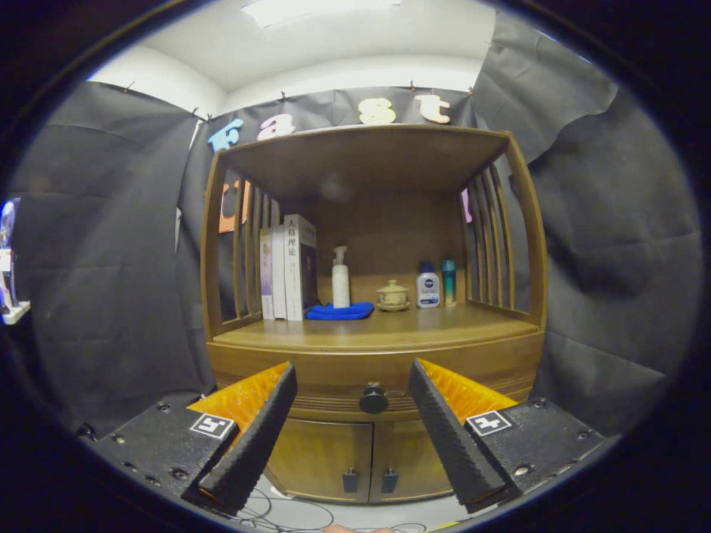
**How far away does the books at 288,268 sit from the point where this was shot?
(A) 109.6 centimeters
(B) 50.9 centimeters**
B

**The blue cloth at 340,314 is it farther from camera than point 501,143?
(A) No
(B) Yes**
B

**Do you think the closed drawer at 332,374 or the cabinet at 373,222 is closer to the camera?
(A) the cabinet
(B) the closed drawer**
B

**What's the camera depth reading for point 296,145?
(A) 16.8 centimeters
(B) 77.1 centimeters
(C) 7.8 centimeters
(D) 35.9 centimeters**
D

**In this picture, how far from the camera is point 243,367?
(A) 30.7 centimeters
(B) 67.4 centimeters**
A

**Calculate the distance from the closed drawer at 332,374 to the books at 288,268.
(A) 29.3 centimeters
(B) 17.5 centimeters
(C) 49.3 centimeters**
A

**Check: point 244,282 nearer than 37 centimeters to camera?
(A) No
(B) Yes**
A

